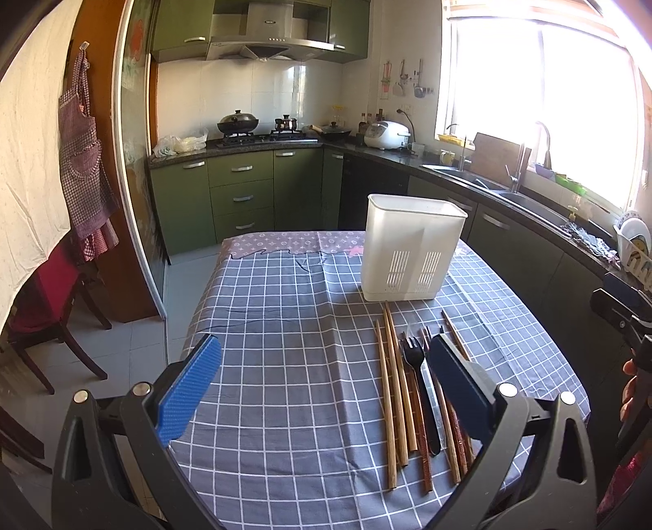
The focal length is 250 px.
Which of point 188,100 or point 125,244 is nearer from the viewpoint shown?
point 125,244

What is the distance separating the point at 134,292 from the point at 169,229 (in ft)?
1.990

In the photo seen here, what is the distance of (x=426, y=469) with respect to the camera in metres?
0.173

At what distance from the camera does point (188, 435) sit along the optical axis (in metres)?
0.192

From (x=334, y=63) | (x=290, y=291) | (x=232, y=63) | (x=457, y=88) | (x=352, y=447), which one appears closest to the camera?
(x=352, y=447)

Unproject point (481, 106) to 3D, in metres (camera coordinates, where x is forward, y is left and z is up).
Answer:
(1.138, -1.022, 1.048)

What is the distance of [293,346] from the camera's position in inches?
12.37

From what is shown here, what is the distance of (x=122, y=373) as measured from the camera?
877 mm

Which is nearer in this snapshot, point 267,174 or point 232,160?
point 232,160

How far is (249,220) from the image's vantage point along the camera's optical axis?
1.809 m

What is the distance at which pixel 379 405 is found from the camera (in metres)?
0.244

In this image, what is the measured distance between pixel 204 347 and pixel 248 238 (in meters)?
0.491

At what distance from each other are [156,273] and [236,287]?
47.86 inches

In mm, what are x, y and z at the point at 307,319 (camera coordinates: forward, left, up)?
(357, 24, -76)

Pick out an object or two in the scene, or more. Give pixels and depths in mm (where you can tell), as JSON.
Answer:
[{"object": "black plastic fork", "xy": [420, 387], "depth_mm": 257}, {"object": "red chair", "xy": [49, 302]}, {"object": "table", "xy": [285, 310], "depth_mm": 371}, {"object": "white slotted utensil holder", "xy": [412, 255], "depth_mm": 345}]

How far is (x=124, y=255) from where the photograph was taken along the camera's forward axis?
0.956 m

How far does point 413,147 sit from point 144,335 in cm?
210.7

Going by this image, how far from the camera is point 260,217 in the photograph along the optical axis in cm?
184.1
